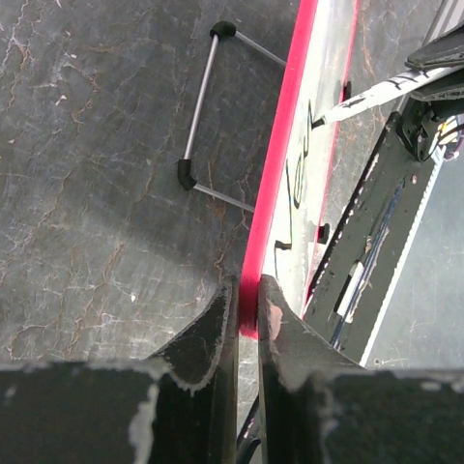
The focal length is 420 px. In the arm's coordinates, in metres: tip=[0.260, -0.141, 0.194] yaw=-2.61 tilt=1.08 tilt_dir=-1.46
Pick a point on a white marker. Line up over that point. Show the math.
White marker: pixel (391, 89)
Spot straight below the gripper: (91, 271)
Gap right in the image ≈ 0.088 m
Gap up in the image ≈ 0.093 m
Image right, in the arm's axes = (cos(yaw), sin(yaw)) = (cos(-2.61), sin(-2.61)) = (-0.862, -0.507)
Image up, in the arm's axes = (-sin(yaw), cos(yaw)) = (0.507, -0.862)
Move = gap right × image right + gap up × image up = 0.088 × (-0.862, -0.507) + 0.093 × (0.507, -0.862) = (-0.029, -0.125) m
Goal = tip + move = (0.260, -0.141) + (-0.029, -0.125) = (0.231, -0.266) m
Length of the move = √((-0.029)² + (-0.125)²) = 0.128 m
Lined up before the move (within 0.02 m)? 0.128 ≥ 0.02, so no
